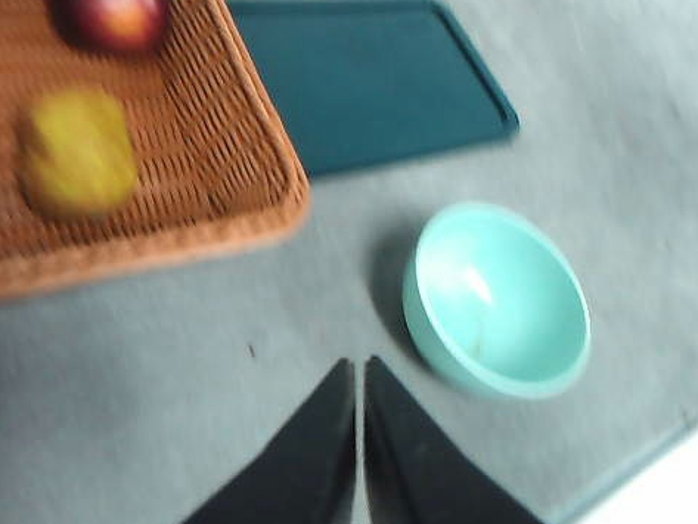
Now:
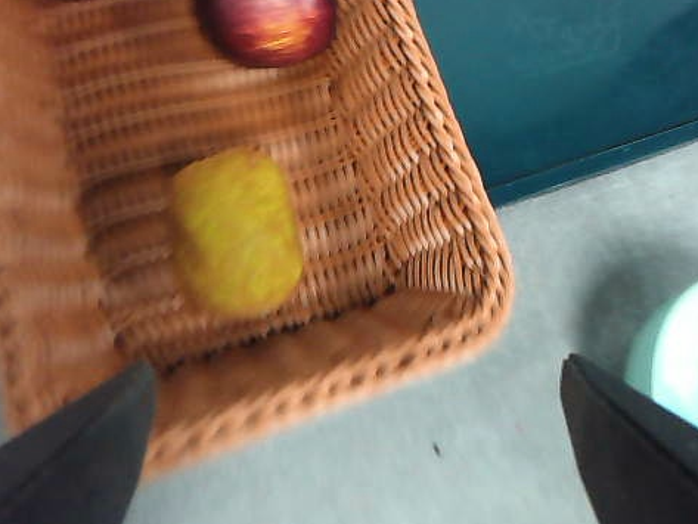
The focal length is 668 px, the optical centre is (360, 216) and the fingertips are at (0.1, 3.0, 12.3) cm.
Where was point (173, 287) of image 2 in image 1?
[17, 203]
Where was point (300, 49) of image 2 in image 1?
[138, 33]
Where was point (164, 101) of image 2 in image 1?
[19, 68]
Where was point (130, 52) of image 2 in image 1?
out of view
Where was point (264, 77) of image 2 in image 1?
[107, 64]
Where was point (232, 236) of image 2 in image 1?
[77, 137]
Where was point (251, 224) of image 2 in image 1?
[94, 130]
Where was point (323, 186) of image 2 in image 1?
[156, 144]
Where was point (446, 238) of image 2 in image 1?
[256, 169]
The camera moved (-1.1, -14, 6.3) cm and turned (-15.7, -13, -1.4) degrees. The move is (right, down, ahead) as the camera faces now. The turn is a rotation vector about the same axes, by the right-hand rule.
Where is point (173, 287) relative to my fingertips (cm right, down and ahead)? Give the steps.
Match in image 1: (17, 203)
Lens distortion: small
Corrected for the turn = (17, 203) rotated by (15.7, 13, 1.4) degrees = (184, 16)
Disparity in y = 16 - 287 = -271 px
Pixels from centre = 16 - 216 = -200 px
Depth = (focal length * move down - pixels from centre * move ahead) / disparity = (668 * (-14) - (-200) * 6.3) / (-271) = (-9352 - (-1260)) / (-271) = -8092 / (-271) = 29.9 cm
Right of the camera = (x - centre x) * depth / focal length = (173 - 360) * 29.9 / 668 = -8.4 cm
Down from the camera = (y - centre y) * depth / focal length = (287 - 216) * 29.9 / 668 = 3.2 cm
From the fingertips = (right, down, depth) - fingertips = (-8.4, 3.2, 29.9) - (0.1, 3.0, 12.3) = (-8.5, 0.2, 17.6) cm
Between the fingers? no
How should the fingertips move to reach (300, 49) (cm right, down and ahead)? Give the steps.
Match in image 1: (138, 33)
Lens distortion: small
Corrected for the turn = (138, 33) rotated by (15.7, 13, 1.4) degrees = (288, -175)
Disparity in y = -175 - 49 = -224 px
Pixels from centre = -175 - 216 = -391 px
Depth = (focal length * move down - pixels from centre * move ahead) / disparity = (668 * (-14) - (-391) * 6.3) / (-224) = (-9352 - (-2463.3)) / (-224) = -6888.7 / (-224) = 30.8 cm
Right of the camera = (x - centre x) * depth / focal length = (300 - 360) * 30.8 / 668 = -2.8 cm
Down from the camera = (y - centre y) * depth / focal length = (49 - 216) * 30.8 / 668 = -7.7 cm
From the fingertips = (right, down, depth) - fingertips = (-2.8, -7.7, 30.8) - (0.1, 3.0, 12.3) = (-2.9, -10.7, 18.5) cm
Between the fingers? no
